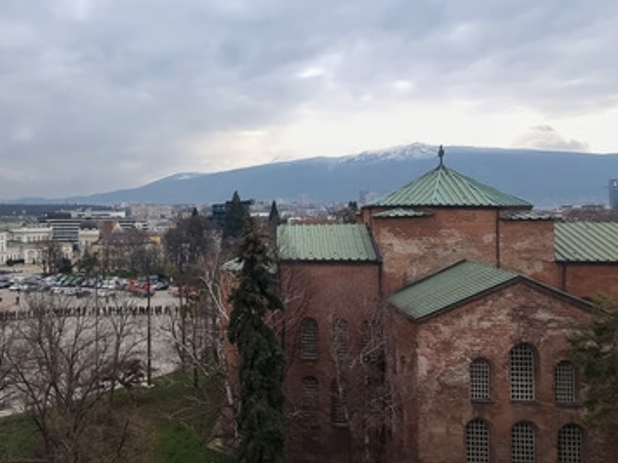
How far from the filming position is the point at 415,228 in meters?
19.8

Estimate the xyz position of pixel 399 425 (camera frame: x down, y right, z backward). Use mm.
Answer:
(5007, 2150, -16991)

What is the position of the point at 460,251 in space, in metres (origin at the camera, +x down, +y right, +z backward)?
(0.56, 4.29, -19.79)

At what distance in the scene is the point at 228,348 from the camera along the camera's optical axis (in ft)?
65.5

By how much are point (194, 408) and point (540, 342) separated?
12.6 metres

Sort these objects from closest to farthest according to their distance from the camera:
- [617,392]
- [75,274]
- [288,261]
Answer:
[617,392], [288,261], [75,274]

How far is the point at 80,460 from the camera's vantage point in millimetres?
11103

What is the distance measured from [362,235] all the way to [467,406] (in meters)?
7.15

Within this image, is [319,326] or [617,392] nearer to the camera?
[617,392]

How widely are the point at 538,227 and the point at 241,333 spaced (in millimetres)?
9687

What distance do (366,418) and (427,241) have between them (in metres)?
5.84

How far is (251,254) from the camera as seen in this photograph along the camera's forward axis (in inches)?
627

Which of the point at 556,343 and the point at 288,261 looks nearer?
the point at 556,343

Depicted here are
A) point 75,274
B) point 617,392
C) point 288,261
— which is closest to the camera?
point 617,392

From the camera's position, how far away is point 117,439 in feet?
42.5

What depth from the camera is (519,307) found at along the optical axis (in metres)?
15.7

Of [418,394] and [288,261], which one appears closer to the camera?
[418,394]

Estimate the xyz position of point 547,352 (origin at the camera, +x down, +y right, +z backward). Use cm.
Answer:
(275, 524, -1577)

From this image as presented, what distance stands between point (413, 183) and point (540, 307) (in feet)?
21.1

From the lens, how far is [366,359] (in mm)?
18758

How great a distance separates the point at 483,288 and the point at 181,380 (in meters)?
16.5

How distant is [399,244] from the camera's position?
19776mm

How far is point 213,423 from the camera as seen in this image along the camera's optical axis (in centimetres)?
2236
